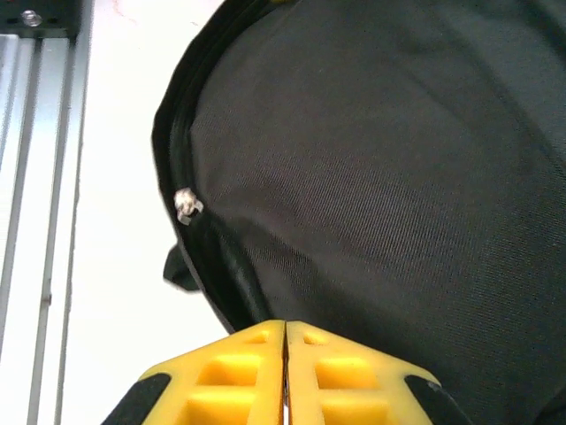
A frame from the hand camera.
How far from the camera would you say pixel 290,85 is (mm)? 176 mm.
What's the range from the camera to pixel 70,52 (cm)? 31.7 cm.
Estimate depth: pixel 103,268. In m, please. 0.262 m.
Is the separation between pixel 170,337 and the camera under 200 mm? No.
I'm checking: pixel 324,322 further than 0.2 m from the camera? No.
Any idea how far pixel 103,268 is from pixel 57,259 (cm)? 3.6 cm.
